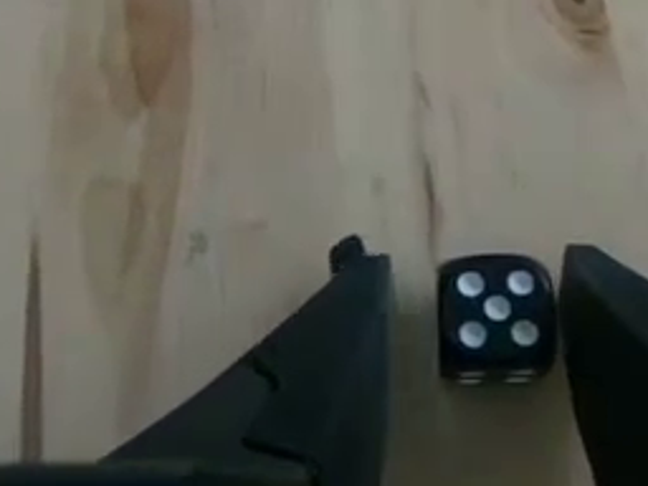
> Is the small die located at (x=497, y=315) nearer the camera than the spot at pixel (x=105, y=94) is?
a: Yes b: No
a: Yes
> Estimate, in the real 3D scene, the distance from the small die located at (x=497, y=315) to the spot at pixel (x=216, y=322).
a: 3.8 centimeters b: 2.5 centimeters
a: 3.8 centimeters
> Depth reading at the spot at pixel (x=173, y=383)?
a: 11.3 centimeters b: 21.9 centimeters
a: 11.3 centimeters
> What's the depth to the spot at pixel (x=517, y=107)?
a: 21.7 centimeters b: 11.9 centimeters c: 39.5 centimeters d: 6.5 centimeters
b: 11.9 centimeters
> Taking 6.4 centimeters as the threshold, is the spot at pixel (x=99, y=153) beyond it from the camera?
a: Yes b: No
a: Yes
> depth of the spot at pixel (x=216, y=322)
a: 11.5 centimeters b: 24.7 centimeters
a: 11.5 centimeters
> How far away from the viewer does the spot at pixel (x=563, y=132) sit?
a: 26.5 centimeters b: 7.8 centimeters c: 11.7 centimeters d: 17.6 centimeters
c: 11.7 centimeters
